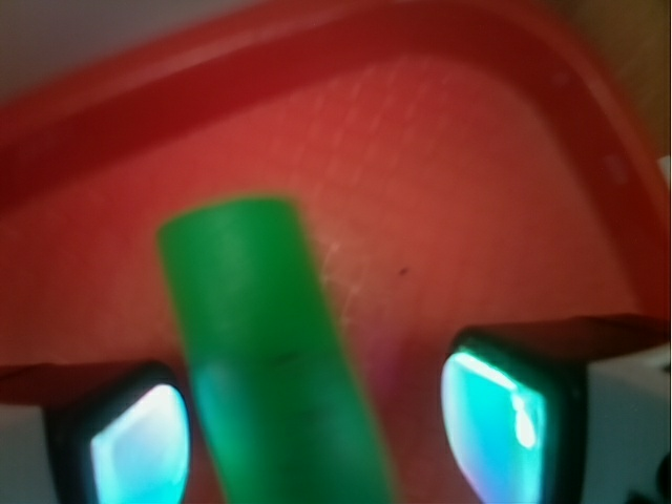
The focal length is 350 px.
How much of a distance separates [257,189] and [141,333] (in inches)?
1.77

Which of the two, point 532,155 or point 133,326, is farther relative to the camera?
point 532,155

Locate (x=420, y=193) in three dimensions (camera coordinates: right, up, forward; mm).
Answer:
(28, 17, 95)

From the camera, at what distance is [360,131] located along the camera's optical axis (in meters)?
0.095

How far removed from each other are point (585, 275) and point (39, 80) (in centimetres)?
16.3

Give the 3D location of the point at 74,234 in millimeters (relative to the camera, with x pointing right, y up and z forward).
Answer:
(-60, 5, 82)

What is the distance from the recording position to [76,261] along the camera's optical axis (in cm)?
8.1

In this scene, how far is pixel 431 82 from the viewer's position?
0.100 meters

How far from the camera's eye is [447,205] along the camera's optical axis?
0.313 feet

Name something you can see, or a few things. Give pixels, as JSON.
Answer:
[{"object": "cylinder", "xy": [263, 347]}]

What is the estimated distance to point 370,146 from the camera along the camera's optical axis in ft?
0.311

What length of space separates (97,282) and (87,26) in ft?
0.232

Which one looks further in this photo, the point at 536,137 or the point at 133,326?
the point at 536,137

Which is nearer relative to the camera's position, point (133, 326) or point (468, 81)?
point (133, 326)

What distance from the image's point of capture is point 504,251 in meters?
0.096

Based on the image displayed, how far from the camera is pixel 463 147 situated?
9.8cm

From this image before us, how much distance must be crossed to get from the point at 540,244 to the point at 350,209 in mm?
57

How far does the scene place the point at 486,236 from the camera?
0.096 meters
